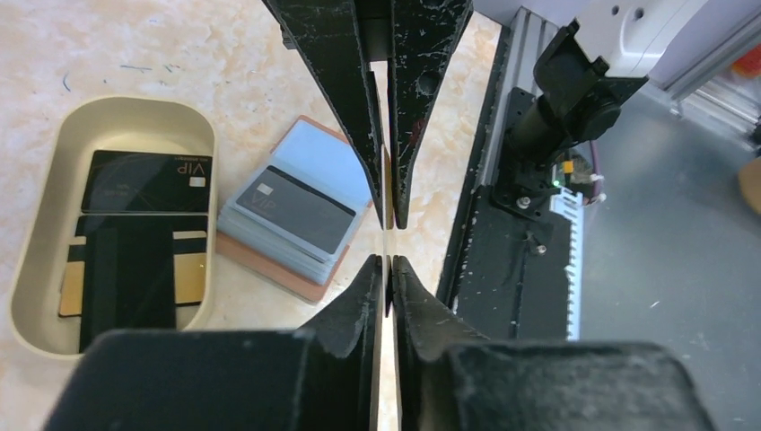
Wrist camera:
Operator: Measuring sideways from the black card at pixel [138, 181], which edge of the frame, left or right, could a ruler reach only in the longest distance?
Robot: right
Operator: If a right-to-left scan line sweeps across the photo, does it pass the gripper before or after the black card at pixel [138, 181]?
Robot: before
